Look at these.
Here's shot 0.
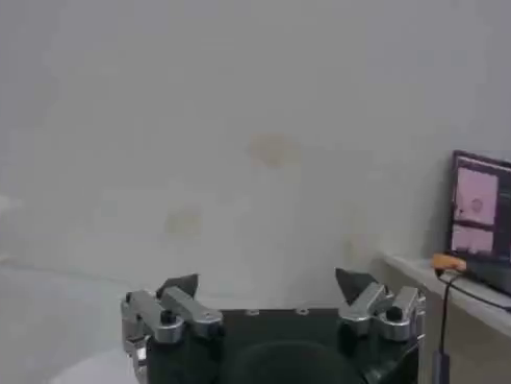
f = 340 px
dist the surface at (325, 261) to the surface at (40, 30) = 71.6 centimeters
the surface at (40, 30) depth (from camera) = 61.2 centimeters
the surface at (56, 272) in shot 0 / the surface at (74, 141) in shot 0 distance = 25.6 centimeters
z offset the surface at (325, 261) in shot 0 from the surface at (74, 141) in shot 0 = 10.3 centimeters
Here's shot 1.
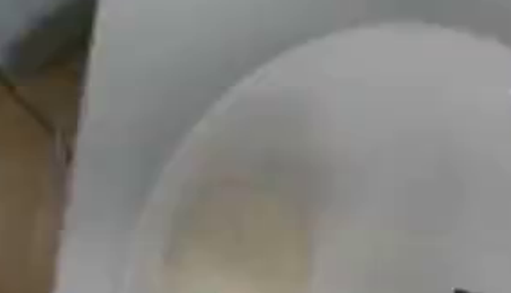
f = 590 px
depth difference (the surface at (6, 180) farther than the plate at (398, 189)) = 72.9 centimeters
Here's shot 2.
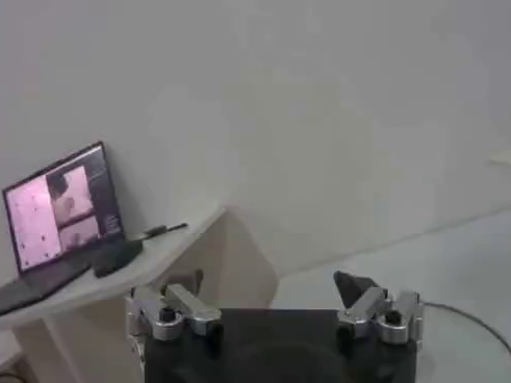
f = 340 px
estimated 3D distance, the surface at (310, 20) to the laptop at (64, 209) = 72.4 centimeters
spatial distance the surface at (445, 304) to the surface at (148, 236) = 54.5 centimeters
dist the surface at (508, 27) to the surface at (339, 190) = 39.7 centimeters
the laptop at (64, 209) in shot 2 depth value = 85.6 centimeters
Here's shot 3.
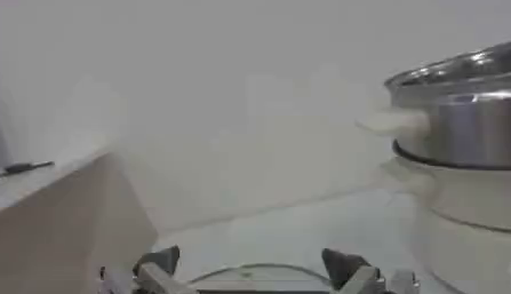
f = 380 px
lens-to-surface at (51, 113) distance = 74.8 centimeters
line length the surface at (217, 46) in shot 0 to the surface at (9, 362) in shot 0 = 59.0 centimeters
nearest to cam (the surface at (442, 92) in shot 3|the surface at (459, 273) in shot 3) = The surface at (442, 92) in shot 3
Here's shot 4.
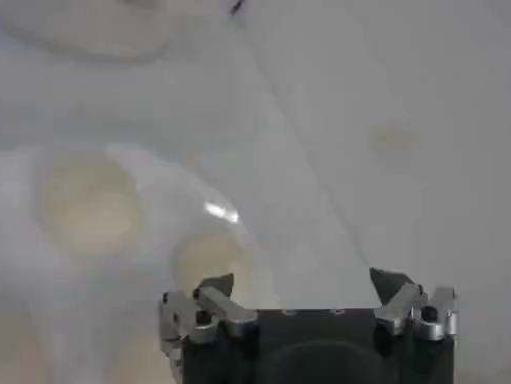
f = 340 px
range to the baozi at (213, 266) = 35.9 centimeters
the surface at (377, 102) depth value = 50.6 centimeters
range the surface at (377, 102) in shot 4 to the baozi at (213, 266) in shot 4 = 34.6 centimeters
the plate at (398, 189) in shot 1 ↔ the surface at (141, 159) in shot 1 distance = 14.7 centimeters
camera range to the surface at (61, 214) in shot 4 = 29.0 centimeters
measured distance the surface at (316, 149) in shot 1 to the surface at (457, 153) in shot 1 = 8.4 centimeters
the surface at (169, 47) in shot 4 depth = 45.5 centimeters
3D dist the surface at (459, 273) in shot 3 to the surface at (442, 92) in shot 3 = 18.1 centimeters
